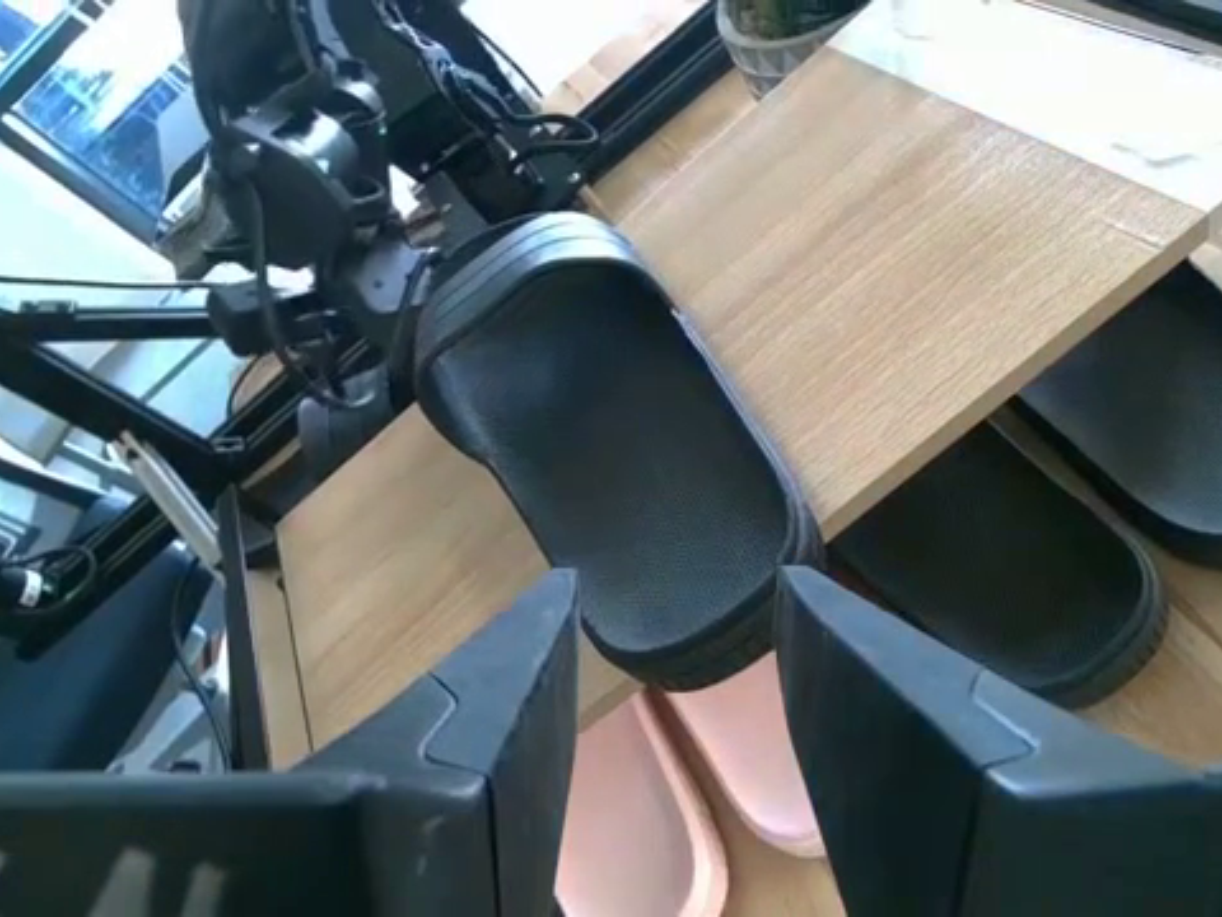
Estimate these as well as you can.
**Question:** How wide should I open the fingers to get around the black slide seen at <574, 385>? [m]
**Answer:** approx. 0.081 m

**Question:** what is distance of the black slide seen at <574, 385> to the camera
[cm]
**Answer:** approx. 29.6 cm

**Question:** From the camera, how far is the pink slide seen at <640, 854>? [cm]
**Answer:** approx. 36.6 cm

